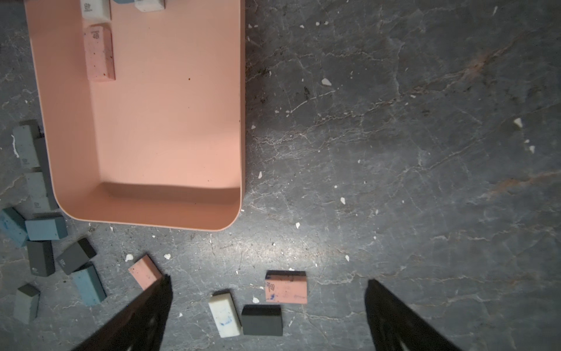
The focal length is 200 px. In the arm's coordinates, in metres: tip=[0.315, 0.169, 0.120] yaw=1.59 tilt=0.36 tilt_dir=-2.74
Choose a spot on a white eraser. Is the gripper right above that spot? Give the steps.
White eraser: pixel (221, 304)
Where the gripper would land: (287, 213)
Error right in the picture ≈ -0.072 m
Error up in the picture ≈ -0.100 m
Picture right, in the arm's axes = (cos(yaw), sin(yaw)) = (cos(1.59), sin(1.59)) = (-0.019, 1.000)
Picture up, in the arm's axes = (-sin(yaw), cos(yaw)) = (-1.000, -0.019)
Move = error right × picture right + error up × picture up = -0.072 × (-0.019, 1.000) + (-0.100) × (-1.000, -0.019) = (0.101, -0.070) m
Target = tip + move = (0.315, 0.169) + (0.101, -0.070) = (0.416, 0.099) m
Distance to move = √(0.101² + (-0.070)²) = 0.123 m
Lined up (within 0.02 m)? 0.123 ≥ 0.02, so no
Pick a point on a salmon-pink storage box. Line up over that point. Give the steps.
Salmon-pink storage box: pixel (147, 142)
Where the gripper would land: (287, 213)
Error right in the picture ≈ -0.151 m
Error up in the picture ≈ 0.068 m
Picture right, in the arm's axes = (cos(yaw), sin(yaw)) = (cos(1.59), sin(1.59)) = (-0.019, 1.000)
Picture up, in the arm's axes = (-sin(yaw), cos(yaw)) = (-1.000, -0.019)
Move = error right × picture right + error up × picture up = -0.151 × (-0.019, 1.000) + 0.068 × (-1.000, -0.019) = (-0.065, -0.152) m
Target = tip + move = (0.315, 0.169) + (-0.065, -0.152) = (0.250, 0.017) m
Distance to move = √((-0.065)² + (-0.152)²) = 0.165 m
Lined up before moving (within 0.02 m)? 0.165 ≥ 0.02, so no
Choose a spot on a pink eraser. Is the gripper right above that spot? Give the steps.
Pink eraser: pixel (98, 46)
Where the gripper would land: (287, 213)
Error right in the picture ≈ -0.188 m
Error up in the picture ≈ 0.155 m
Picture right, in the arm's axes = (cos(yaw), sin(yaw)) = (cos(1.59), sin(1.59)) = (-0.019, 1.000)
Picture up, in the arm's axes = (-sin(yaw), cos(yaw)) = (-1.000, -0.019)
Move = error right × picture right + error up × picture up = -0.188 × (-0.019, 1.000) + 0.155 × (-1.000, -0.019) = (-0.151, -0.191) m
Target = tip + move = (0.315, 0.169) + (-0.151, -0.191) = (0.164, -0.022) m
Distance to move = √((-0.151)² + (-0.191)²) = 0.243 m
Lined up (within 0.02 m)? 0.243 ≥ 0.02, so no
